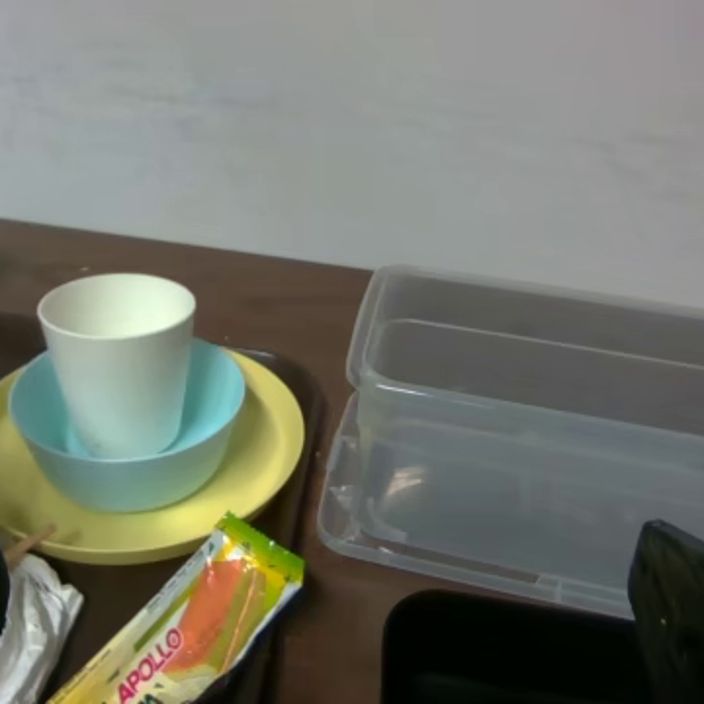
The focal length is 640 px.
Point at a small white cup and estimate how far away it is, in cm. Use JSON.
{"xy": [118, 315], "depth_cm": 34.4}
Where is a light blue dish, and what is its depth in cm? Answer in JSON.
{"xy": [147, 482], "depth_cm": 30.2}
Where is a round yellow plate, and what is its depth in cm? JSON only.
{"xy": [100, 538], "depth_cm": 29.9}
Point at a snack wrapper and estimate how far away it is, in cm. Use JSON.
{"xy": [186, 638], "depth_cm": 24.7}
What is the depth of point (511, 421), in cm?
25.3
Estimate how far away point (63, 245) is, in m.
0.603
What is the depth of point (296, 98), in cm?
54.7
